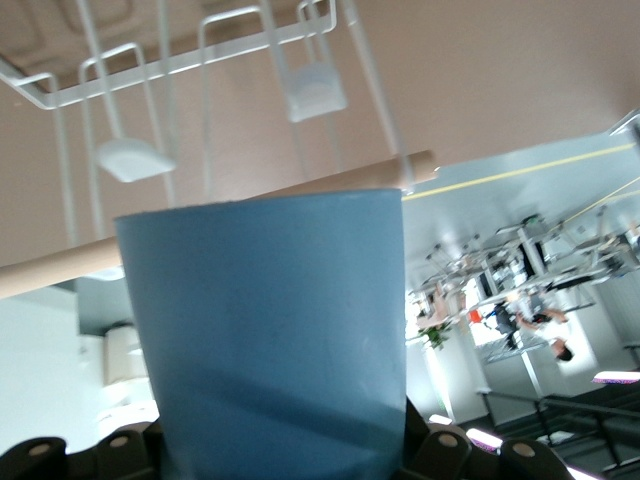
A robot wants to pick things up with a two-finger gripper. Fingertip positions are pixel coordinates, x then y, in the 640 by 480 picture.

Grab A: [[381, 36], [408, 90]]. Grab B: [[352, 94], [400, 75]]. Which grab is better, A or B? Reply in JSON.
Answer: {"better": "B", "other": "misses"}

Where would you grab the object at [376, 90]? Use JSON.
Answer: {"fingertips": [[353, 91], [397, 71]]}

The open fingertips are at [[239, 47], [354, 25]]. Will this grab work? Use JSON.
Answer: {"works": true}

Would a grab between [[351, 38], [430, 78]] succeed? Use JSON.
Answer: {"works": false, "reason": "misses"}

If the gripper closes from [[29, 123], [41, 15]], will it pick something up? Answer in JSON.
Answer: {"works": false, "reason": "slips"}

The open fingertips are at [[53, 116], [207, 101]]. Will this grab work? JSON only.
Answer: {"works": true}

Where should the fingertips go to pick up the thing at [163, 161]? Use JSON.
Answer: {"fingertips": [[55, 95], [195, 99]]}

